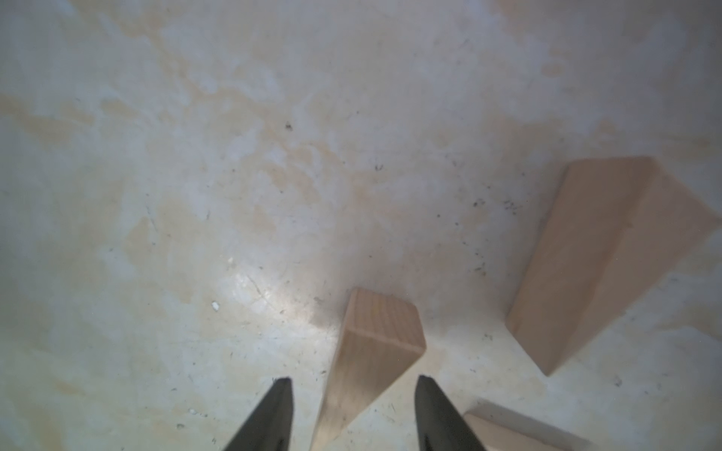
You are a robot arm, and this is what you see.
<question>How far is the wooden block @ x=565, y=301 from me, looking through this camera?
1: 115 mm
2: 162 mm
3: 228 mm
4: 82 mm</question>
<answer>4</answer>
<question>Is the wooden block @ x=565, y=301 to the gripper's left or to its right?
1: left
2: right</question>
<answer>2</answer>
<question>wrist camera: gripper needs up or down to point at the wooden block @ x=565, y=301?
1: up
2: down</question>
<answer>1</answer>
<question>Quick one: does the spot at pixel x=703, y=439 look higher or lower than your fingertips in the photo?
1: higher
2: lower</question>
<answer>2</answer>
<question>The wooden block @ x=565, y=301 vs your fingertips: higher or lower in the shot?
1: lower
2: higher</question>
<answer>2</answer>
